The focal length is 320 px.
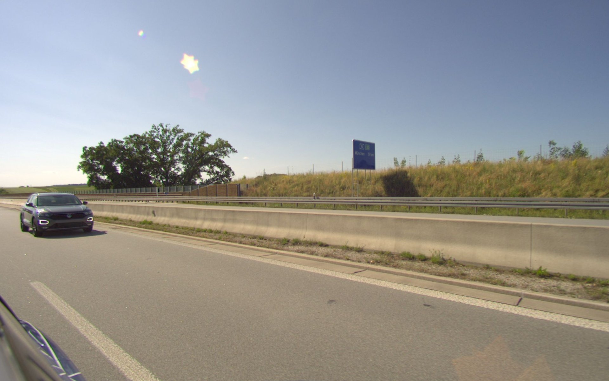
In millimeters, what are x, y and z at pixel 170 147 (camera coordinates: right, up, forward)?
(-29345, 9176, 71977)

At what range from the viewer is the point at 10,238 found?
10.6 metres

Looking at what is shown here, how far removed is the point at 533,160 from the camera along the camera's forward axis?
71.5 ft

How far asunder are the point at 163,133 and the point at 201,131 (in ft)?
27.5

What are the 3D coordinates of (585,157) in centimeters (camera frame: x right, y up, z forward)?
(1837, 197, 2037)

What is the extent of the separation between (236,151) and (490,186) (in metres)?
55.4

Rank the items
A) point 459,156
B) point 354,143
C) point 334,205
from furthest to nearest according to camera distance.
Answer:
point 459,156 → point 334,205 → point 354,143

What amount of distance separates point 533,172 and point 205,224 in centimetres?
2099

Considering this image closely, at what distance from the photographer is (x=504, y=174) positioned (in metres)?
21.7

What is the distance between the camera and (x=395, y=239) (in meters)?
6.81

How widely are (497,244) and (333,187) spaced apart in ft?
81.6

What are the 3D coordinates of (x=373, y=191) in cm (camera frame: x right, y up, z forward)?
(619, -15, 2658)

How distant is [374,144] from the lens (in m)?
28.6

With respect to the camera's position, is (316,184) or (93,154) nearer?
(316,184)

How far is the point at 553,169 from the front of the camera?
20.3 meters

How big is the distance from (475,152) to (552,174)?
18.1 ft

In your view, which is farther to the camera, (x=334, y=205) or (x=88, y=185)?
(x=88, y=185)

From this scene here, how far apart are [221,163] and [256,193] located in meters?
37.8

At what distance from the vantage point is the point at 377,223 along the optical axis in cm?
717

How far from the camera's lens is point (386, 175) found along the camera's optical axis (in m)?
28.0

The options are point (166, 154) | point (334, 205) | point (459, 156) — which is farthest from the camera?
point (166, 154)

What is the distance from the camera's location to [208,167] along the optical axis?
247 ft

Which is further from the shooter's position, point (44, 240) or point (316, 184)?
point (316, 184)
